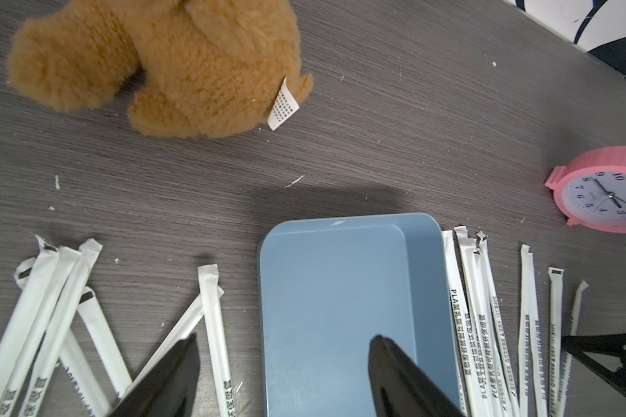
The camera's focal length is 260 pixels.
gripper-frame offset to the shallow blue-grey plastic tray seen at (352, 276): right by 0.075 m / down by 0.086 m / forward by 0.141 m
